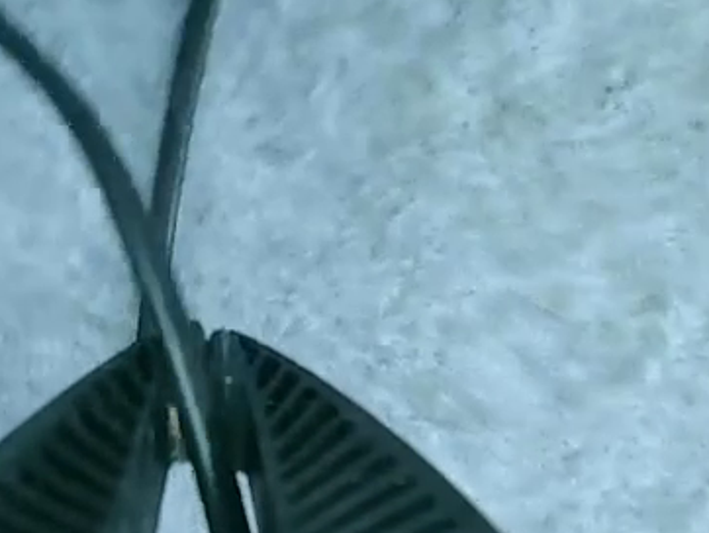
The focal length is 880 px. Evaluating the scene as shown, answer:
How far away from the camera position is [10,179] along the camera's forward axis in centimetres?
17.1

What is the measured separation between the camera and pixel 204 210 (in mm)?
180

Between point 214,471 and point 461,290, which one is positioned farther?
point 461,290

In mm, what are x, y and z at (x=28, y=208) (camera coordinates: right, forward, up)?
(-66, 174, 11)

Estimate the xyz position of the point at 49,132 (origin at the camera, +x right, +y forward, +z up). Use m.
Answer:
(-0.060, 0.170, 0.026)

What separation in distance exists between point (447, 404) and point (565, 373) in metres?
0.03

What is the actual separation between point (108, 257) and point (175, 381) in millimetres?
70

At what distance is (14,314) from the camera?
181 millimetres

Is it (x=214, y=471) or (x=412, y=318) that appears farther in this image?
(x=412, y=318)

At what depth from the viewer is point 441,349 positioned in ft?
0.65

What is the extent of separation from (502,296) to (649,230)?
3.4cm

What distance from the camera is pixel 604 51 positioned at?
0.598 feet

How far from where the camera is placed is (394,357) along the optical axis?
198 mm

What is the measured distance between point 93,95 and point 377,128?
0.06 meters

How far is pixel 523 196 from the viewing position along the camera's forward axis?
0.621ft

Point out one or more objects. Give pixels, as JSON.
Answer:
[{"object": "black cord", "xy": [91, 159]}]

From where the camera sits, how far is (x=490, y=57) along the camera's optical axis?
178 millimetres
